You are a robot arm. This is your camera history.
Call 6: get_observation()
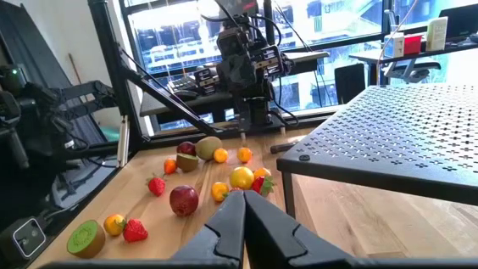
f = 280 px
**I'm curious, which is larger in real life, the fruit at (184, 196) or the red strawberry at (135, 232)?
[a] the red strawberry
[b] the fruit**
b

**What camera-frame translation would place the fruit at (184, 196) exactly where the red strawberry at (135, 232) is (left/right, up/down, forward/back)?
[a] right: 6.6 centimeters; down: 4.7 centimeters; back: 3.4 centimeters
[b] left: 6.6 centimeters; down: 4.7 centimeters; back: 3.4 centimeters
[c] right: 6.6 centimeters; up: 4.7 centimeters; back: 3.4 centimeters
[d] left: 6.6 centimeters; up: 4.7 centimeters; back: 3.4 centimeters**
b

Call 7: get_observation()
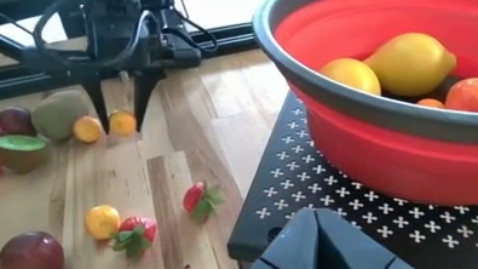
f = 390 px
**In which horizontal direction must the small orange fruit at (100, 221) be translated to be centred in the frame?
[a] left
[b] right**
b

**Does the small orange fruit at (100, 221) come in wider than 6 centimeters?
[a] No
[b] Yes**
a

